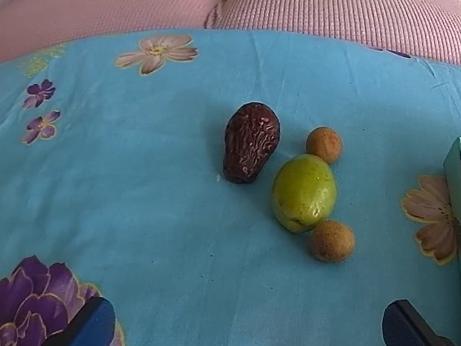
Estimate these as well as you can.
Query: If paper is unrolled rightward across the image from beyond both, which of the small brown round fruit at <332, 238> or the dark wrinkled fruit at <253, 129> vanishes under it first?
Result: The dark wrinkled fruit
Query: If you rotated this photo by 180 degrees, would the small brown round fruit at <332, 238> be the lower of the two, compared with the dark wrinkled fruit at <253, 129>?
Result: No
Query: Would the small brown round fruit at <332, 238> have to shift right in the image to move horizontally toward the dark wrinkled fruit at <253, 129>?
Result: No
